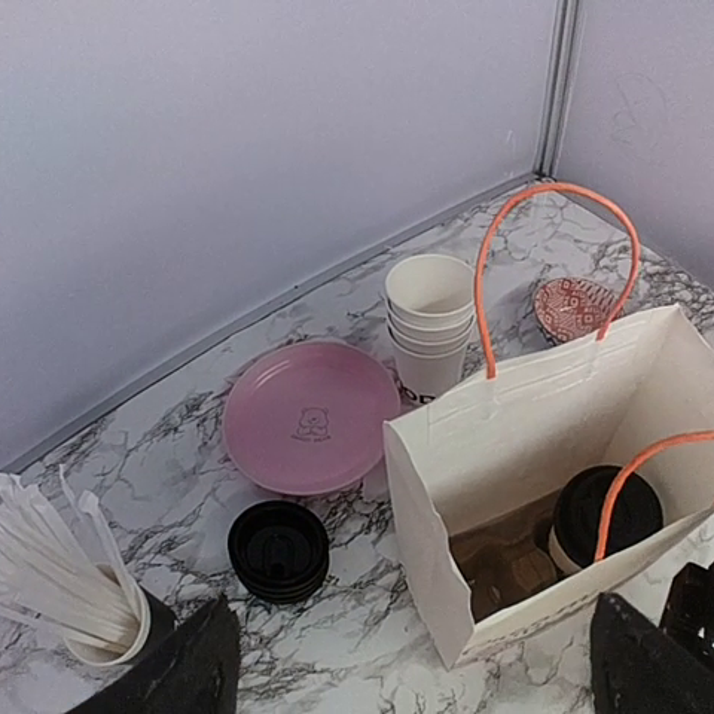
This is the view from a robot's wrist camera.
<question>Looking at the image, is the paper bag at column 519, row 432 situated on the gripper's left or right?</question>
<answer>Right.</answer>
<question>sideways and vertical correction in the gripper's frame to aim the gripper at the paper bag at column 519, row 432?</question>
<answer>2.8 inches right / 3.4 inches down.</answer>
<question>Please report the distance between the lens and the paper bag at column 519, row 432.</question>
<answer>12.8 inches.</answer>
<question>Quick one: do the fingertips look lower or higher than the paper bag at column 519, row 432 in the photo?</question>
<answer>Lower.</answer>
